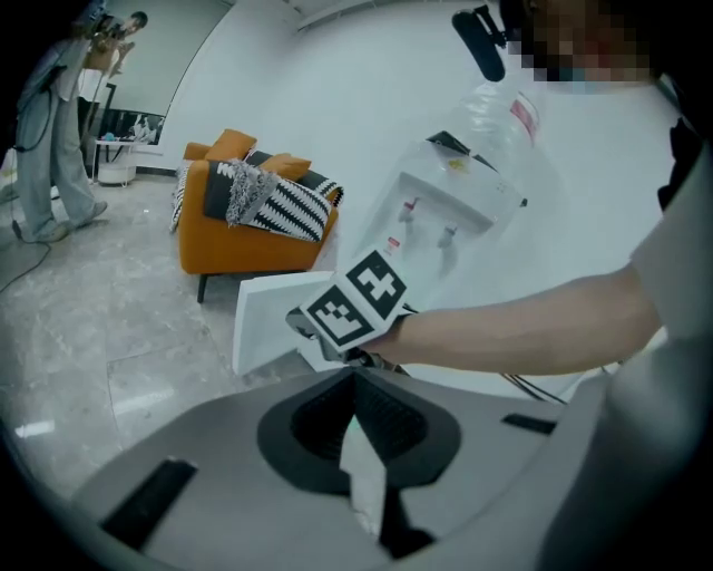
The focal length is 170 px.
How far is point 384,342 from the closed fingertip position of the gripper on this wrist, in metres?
0.07

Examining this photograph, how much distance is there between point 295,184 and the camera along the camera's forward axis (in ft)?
1.94

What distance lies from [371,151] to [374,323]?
3.082ft

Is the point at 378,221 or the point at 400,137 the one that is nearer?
the point at 378,221

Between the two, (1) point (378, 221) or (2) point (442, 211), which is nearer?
(2) point (442, 211)

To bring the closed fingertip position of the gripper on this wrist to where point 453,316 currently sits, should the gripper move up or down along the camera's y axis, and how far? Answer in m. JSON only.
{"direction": "up", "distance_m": 0.025}

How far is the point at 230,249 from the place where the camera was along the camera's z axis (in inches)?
21.27

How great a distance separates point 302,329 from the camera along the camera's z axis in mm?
235

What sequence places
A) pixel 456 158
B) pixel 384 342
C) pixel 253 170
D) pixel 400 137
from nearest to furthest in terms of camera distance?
pixel 384 342, pixel 456 158, pixel 253 170, pixel 400 137

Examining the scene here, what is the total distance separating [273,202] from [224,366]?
60.4 cm

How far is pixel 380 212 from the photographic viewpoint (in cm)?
41.6

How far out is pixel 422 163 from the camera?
33.2 centimetres

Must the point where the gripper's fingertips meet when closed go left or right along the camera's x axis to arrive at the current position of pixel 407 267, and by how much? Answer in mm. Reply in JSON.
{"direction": "right", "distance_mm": 127}

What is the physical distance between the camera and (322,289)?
145 mm

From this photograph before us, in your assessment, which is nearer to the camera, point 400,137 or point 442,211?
point 442,211

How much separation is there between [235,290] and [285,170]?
63.5cm

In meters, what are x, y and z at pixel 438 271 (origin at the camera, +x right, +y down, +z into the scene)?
(0.203, -0.035, 0.387)

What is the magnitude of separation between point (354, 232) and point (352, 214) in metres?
0.10

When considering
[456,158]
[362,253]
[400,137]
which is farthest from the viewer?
[400,137]

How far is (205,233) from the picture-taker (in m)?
0.43

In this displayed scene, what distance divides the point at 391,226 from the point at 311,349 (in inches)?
20.64

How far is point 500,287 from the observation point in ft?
1.68

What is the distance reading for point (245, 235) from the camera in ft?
1.80

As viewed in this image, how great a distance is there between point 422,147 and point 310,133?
3.561 ft

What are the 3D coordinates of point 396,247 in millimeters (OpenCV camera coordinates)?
(108, -103, 435)

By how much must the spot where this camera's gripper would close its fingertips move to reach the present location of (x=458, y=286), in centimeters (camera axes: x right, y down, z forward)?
(22.2, -5.3, 23.2)

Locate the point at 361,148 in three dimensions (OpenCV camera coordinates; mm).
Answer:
(32, -736, 756)
